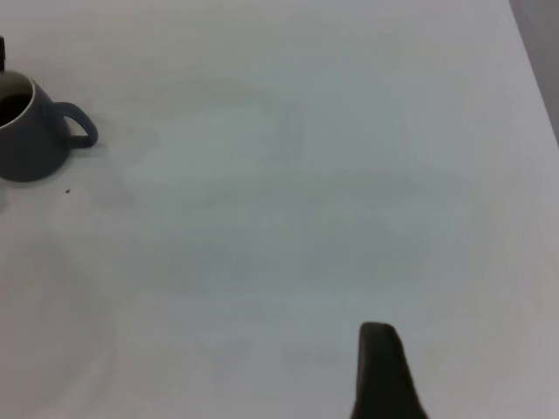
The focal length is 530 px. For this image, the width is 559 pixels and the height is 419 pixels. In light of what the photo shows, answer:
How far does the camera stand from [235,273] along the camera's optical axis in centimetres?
51.8

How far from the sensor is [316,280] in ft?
1.684

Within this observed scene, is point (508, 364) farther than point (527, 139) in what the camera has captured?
No

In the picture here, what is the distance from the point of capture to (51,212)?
1.823 feet

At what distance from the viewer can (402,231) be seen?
21.23 inches

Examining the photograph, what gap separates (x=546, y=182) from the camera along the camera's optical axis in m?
0.565

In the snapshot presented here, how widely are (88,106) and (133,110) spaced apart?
0.054m

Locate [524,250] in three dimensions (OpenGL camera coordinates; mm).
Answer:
(245, -36, -527)

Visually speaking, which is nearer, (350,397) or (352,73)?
(350,397)

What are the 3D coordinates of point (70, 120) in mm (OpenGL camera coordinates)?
(-232, 107, -607)

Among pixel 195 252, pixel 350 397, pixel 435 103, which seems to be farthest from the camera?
pixel 435 103

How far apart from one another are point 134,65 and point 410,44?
0.344 meters

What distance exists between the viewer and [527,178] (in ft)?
1.865

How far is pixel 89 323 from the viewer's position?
494 millimetres

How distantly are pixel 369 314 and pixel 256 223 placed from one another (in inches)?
5.70

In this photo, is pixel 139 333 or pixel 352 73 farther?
pixel 352 73

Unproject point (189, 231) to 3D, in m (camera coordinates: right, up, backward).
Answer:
(-0.087, -0.018, -0.542)

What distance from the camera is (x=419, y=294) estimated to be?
505mm

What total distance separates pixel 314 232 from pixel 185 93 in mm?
239

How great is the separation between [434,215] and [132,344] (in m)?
0.322

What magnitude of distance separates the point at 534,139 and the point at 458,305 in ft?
0.737

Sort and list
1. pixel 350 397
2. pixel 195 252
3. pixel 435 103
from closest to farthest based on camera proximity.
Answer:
1. pixel 350 397
2. pixel 195 252
3. pixel 435 103

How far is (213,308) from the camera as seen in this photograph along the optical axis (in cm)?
50.0
